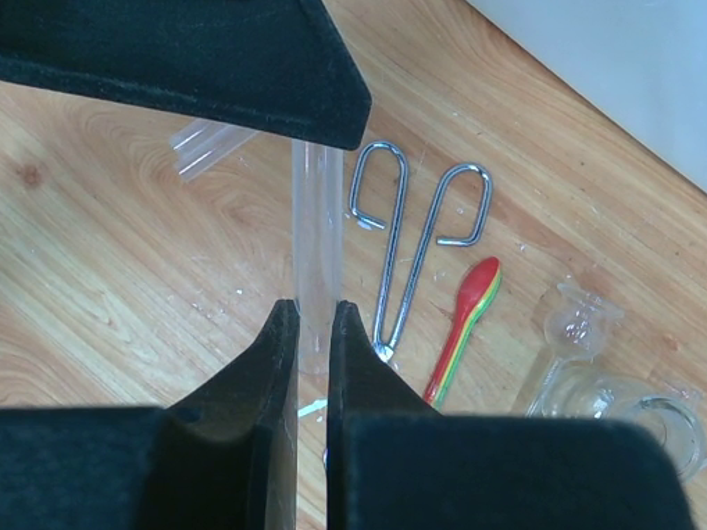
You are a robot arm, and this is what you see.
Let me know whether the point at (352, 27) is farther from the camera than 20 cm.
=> Yes
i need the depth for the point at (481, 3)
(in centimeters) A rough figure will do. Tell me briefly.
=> Around 30 cm.
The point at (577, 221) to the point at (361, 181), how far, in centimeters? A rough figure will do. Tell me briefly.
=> I'd say 12 cm.
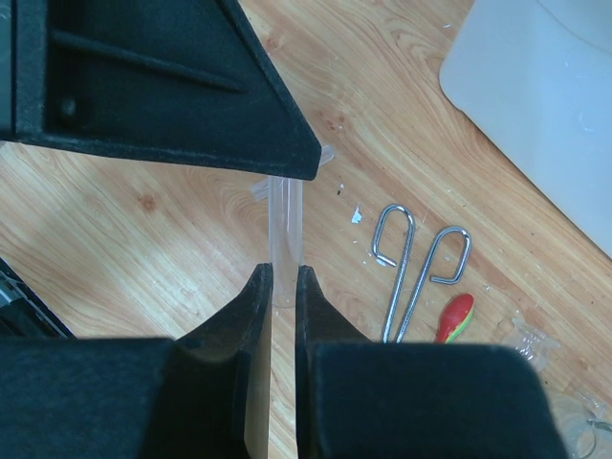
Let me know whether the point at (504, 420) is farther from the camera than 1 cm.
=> Yes
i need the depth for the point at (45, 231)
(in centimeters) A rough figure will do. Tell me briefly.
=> Around 31 cm.
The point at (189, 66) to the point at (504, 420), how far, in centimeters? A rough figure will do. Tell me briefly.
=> I'd say 10 cm.
